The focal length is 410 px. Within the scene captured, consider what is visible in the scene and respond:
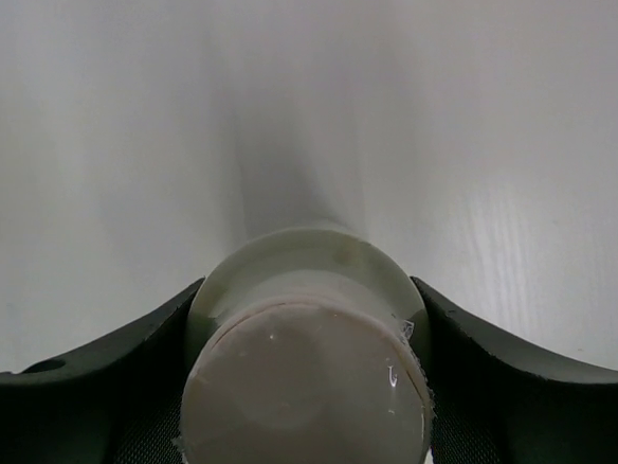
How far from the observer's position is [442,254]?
248 mm

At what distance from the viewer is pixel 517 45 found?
232 millimetres

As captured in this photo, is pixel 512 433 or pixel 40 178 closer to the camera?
pixel 512 433

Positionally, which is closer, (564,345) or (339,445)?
(339,445)

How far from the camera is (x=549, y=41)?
0.23 m

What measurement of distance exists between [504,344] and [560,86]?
20.8 centimetres

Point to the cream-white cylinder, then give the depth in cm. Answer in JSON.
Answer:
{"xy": [306, 371], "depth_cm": 8.3}

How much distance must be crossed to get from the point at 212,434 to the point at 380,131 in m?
0.20

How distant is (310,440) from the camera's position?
82 millimetres

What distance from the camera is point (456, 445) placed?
0.09 metres

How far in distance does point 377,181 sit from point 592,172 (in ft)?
0.40

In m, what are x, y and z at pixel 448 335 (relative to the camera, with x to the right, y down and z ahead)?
(0.033, 0.025, 0.098)

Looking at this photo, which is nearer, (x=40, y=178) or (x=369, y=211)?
(x=369, y=211)

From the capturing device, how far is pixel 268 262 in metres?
0.12

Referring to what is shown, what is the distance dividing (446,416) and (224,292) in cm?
6.5

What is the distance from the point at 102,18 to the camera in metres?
0.26

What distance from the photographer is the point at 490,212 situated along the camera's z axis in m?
0.24

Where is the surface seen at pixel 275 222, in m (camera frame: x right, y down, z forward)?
(-0.021, -0.006, 0.259)
